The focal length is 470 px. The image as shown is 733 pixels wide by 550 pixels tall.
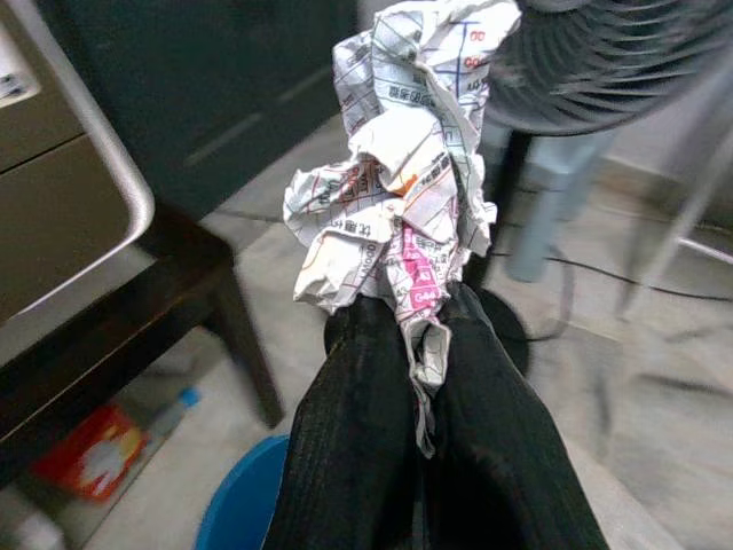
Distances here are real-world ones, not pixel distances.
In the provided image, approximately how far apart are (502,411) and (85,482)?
0.773m

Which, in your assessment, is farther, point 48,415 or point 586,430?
point 586,430

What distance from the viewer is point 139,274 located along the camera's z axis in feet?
1.468

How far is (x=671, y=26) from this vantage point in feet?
1.090

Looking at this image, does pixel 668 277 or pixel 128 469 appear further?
pixel 668 277

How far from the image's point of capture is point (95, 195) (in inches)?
12.41

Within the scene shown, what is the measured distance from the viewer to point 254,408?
0.754m

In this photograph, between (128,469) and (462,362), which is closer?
(462,362)

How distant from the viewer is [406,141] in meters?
0.082

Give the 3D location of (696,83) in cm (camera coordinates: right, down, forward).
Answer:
(23.5, -13.5, 33.1)

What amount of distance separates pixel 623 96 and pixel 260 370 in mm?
541

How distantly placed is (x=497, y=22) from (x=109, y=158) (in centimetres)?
30.7

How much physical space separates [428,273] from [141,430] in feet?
2.756

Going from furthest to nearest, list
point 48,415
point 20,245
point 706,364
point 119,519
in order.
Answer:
point 706,364 → point 119,519 → point 48,415 → point 20,245

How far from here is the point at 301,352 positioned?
0.873 metres

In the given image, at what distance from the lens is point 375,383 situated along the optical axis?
63mm

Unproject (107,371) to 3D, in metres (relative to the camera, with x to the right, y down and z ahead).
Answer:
(-0.226, 0.087, 0.404)

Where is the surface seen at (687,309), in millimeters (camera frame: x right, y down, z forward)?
(648, 76, 937)

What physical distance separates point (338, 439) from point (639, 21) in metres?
0.400

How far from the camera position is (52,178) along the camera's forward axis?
0.291 meters

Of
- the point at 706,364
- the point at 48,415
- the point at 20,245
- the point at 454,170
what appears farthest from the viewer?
the point at 706,364

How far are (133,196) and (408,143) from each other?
0.312m

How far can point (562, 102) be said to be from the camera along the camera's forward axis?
0.382 meters
